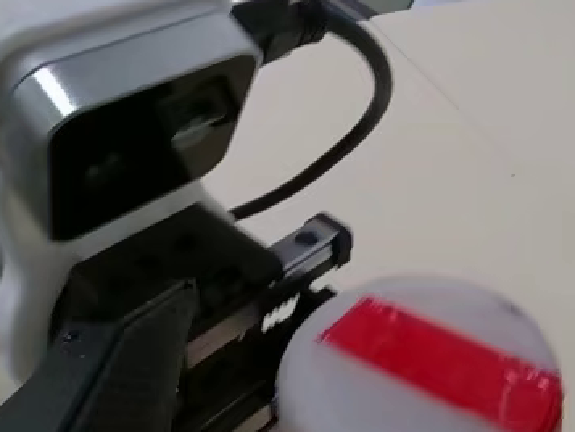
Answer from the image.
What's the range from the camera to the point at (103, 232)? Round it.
5 inches
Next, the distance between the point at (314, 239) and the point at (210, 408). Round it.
2 inches
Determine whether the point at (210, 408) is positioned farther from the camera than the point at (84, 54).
yep
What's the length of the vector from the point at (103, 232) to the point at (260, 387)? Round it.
2 inches
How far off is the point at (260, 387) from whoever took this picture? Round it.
6 inches
